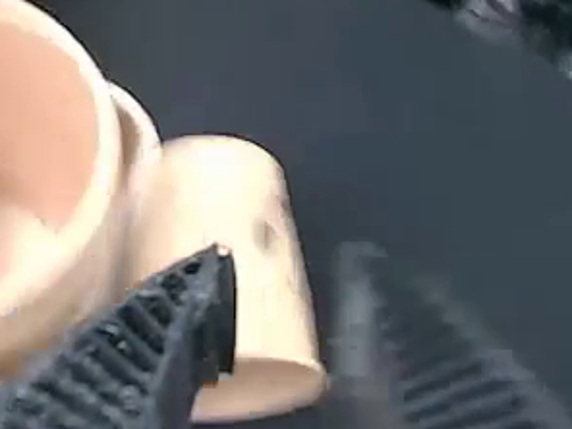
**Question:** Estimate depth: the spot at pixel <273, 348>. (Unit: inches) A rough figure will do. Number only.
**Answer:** 12

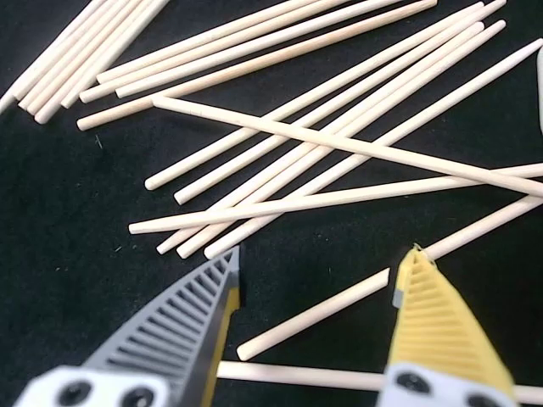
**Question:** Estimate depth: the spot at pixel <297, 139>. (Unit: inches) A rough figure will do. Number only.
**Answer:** 7

